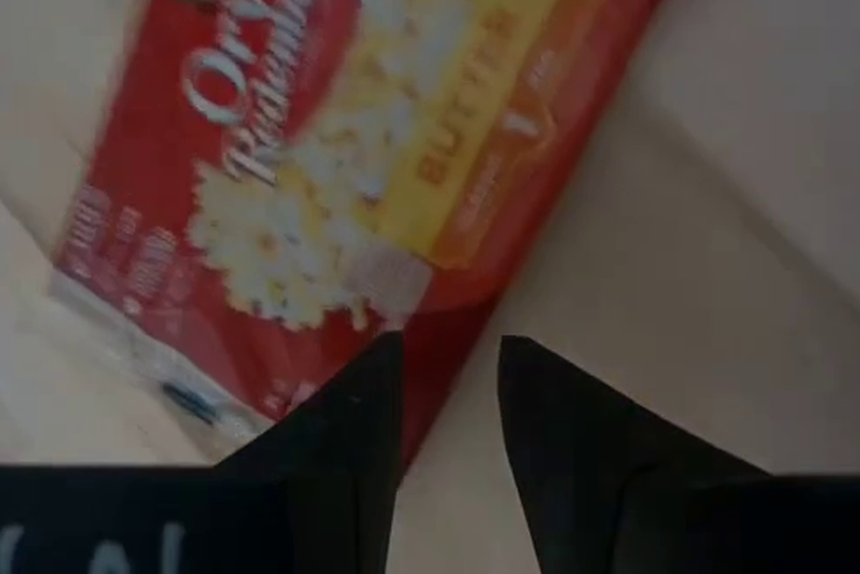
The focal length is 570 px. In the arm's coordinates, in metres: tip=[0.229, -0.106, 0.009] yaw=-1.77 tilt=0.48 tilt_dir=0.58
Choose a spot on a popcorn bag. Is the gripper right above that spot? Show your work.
Popcorn bag: at (365, 85)
Where the gripper would land: (465, 358)
Error right in the picture ≈ -0.019 m
Error up in the picture ≈ 0.054 m
Picture right, in the arm's axes = (cos(yaw), sin(yaw)) = (cos(-1.77), sin(-1.77)) = (-0.198, -0.980)
Picture up, in the arm's axes = (-sin(yaw), cos(yaw)) = (0.980, -0.198)
Move = error right × picture right + error up × picture up = -0.019 × (-0.198, -0.980) + 0.054 × (0.980, -0.198) = (0.057, 0.008) m
New position = tip + move = (0.229, -0.106) + (0.057, 0.008) = (0.286, -0.098) m
Distance to move = √(0.057² + 0.008²) = 0.058 m
Lined up (within 0.02 m)? 0.058 ≥ 0.02, so no
